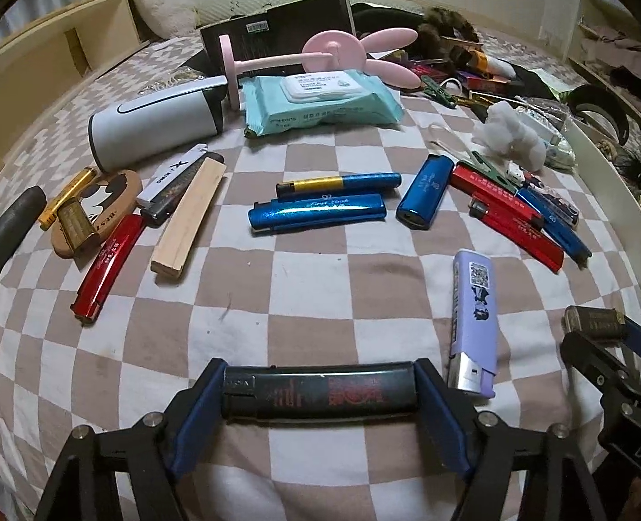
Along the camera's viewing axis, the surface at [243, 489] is 8.1 cm out.
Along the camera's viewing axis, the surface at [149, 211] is 16.3 cm out.
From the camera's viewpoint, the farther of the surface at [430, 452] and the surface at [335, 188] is the surface at [335, 188].
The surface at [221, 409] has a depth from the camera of 9.3 cm.
